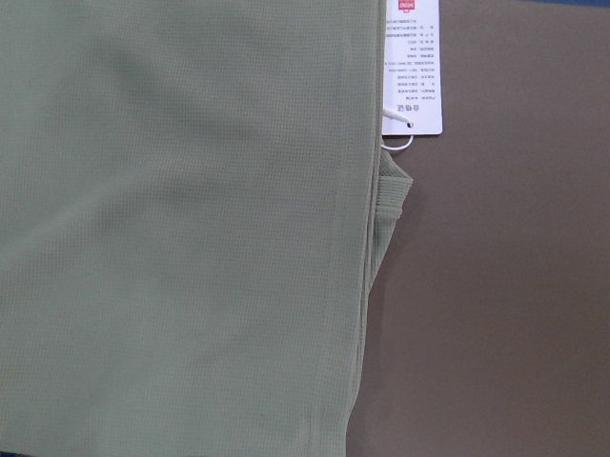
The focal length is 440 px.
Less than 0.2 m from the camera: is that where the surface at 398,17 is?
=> No
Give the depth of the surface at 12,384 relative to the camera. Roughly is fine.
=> 0.27 m
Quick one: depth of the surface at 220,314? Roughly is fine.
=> 0.27 m
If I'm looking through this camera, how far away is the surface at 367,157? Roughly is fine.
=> 0.27 m
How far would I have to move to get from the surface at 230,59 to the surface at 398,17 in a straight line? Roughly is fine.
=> 0.11 m
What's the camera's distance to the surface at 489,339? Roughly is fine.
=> 0.27 m
